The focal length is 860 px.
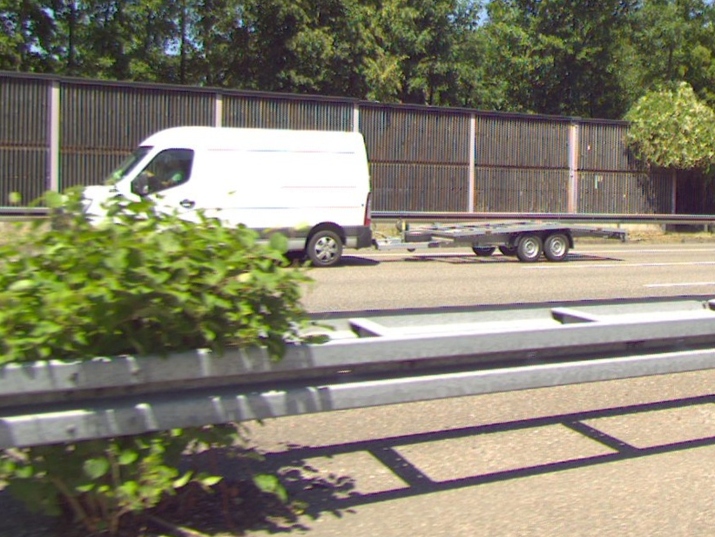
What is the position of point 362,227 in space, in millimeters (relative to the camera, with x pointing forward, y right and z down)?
(16514, 132, -741)

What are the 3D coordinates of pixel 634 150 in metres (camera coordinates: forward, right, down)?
(28.59, 9.62, -3.88)

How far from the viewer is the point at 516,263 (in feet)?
52.1

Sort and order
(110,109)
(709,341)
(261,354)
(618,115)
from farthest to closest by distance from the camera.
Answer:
1. (618,115)
2. (110,109)
3. (709,341)
4. (261,354)

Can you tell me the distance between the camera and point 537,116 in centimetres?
2782

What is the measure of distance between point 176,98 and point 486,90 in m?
12.2

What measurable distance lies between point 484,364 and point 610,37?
33.4 meters

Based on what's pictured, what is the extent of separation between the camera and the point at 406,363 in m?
4.01

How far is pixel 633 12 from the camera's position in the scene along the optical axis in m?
28.7

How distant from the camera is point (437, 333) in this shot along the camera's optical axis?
397 cm

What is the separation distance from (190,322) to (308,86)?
23604 millimetres

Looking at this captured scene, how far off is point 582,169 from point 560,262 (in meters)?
13.4

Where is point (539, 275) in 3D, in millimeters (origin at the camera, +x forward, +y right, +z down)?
(13547, 2923, 114)

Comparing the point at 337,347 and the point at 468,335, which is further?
the point at 468,335

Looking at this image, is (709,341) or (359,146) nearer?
(709,341)

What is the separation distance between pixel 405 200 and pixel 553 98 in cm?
1701

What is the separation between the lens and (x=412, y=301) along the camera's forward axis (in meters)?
4.85

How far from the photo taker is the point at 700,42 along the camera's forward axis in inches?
1264

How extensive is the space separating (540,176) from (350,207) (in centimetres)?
1344

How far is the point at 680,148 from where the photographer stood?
27.9 m

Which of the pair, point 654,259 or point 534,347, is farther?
point 654,259

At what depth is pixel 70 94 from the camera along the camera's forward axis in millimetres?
22380

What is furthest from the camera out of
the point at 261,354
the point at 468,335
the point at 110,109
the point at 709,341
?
the point at 110,109
